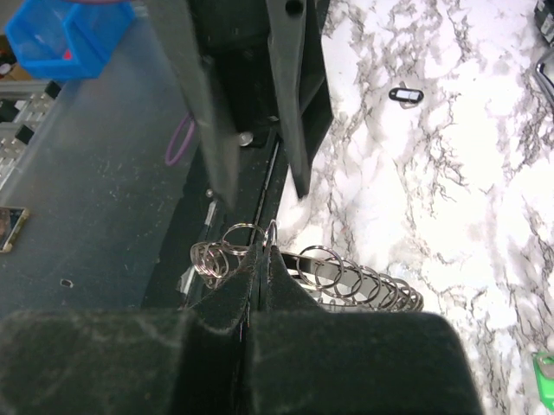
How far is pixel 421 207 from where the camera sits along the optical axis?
0.41m

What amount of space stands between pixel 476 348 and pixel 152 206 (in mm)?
449

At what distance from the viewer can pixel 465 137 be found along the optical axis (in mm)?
439

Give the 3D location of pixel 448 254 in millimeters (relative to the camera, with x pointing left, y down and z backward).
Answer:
(-190, 51, -379)

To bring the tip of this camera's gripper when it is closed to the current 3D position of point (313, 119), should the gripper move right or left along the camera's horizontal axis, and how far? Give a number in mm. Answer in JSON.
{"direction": "right", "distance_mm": 25}

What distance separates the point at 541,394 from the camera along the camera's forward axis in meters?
0.30

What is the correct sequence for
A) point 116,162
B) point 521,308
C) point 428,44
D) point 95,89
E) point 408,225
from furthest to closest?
point 95,89 → point 116,162 → point 428,44 → point 408,225 → point 521,308

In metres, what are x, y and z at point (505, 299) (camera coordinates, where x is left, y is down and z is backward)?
(-0.232, 0.093, -0.346)

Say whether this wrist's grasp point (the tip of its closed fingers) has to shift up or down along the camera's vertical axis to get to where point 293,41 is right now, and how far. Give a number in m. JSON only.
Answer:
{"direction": "up", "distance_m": 0.092}

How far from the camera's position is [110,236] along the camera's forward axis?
506mm

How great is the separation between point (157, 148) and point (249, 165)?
172 mm

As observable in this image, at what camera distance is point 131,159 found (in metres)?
0.57

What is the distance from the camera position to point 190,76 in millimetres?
150

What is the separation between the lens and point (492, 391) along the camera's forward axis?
1.033 feet

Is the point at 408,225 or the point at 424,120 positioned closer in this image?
the point at 408,225

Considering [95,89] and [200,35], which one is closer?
[200,35]

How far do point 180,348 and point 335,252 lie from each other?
375 mm

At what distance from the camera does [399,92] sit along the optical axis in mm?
494

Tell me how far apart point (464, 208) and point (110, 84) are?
67.4cm

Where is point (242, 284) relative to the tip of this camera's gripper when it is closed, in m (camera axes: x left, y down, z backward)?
(0.005, 0.003, 0.048)

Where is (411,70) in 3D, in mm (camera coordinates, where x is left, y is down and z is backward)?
(-200, -210, -509)

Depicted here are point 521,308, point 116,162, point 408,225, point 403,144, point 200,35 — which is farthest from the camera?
point 116,162

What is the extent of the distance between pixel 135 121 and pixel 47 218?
8.65 inches

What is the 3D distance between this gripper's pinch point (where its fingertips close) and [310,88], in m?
0.09

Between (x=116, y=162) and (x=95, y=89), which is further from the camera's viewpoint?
(x=95, y=89)

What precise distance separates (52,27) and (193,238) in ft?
2.05

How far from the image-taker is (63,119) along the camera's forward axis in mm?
666
